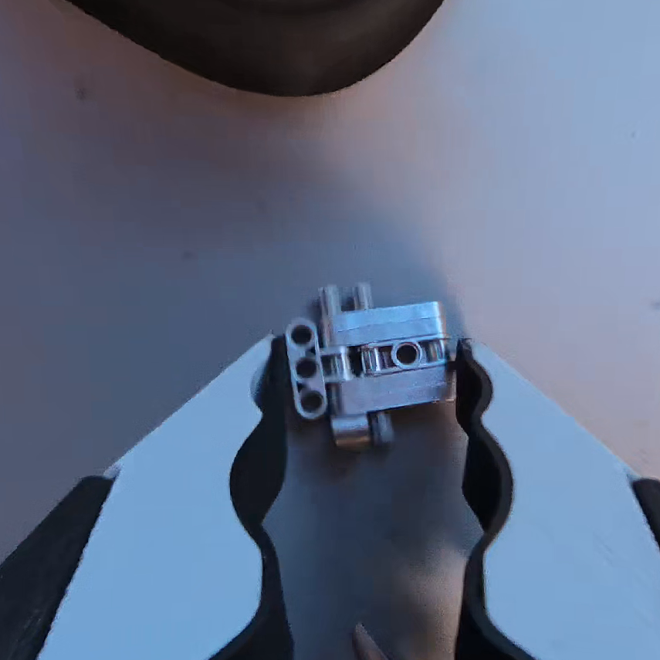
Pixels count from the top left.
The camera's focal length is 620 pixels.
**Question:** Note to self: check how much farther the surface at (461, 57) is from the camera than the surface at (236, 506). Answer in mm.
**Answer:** 87 millimeters

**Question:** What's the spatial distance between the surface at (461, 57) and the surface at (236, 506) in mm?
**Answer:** 139 millimeters

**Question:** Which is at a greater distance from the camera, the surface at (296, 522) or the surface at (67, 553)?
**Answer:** the surface at (296, 522)

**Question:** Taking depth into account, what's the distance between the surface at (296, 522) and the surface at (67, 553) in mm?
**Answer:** 72 millimeters

